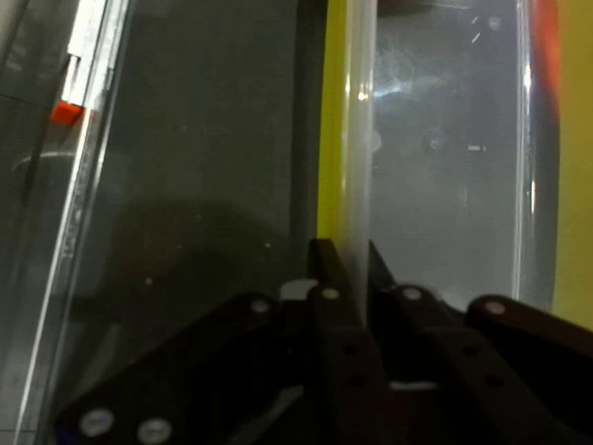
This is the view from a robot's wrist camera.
### how far away is the point at x=481, y=358 from the camera in this shot
Use a full sentence.
Seen from the camera, the point at x=481, y=358 lies at a depth of 9.8 centimeters.

### Depth of the point at x=410, y=75 from the viewer? Use a full sentence.
The distance between the lens and the point at x=410, y=75 is 22.5 centimeters.

### What's the as-the-crow-flies distance from the point at x=467, y=87 to the point at x=263, y=266? Use a full sentence.
The estimated distance from the point at x=263, y=266 to the point at x=467, y=87 is 12.0 centimeters.

### How far is the point at x=481, y=358 from the point at x=403, y=33? Use a full sentence.
Going straight from the point at x=481, y=358 to the point at x=403, y=33 covers 17.1 centimeters.

### please estimate depth for the point at x=451, y=12
Use a full sentence.
The camera sees the point at x=451, y=12 at a depth of 23.3 centimeters.

